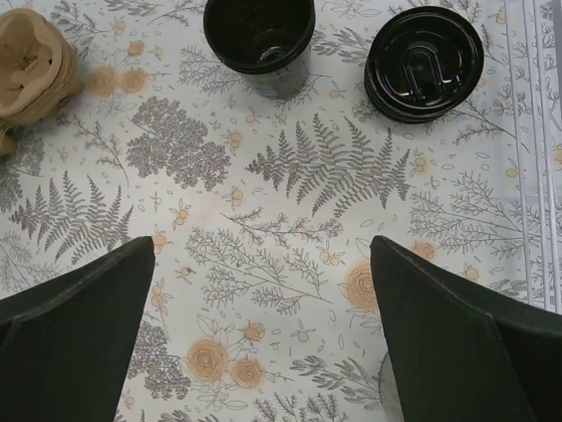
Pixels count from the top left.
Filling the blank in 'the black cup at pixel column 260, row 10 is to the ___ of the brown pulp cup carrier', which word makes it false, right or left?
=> Left
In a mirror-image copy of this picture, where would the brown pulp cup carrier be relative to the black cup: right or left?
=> Right
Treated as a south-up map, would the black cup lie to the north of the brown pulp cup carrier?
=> No
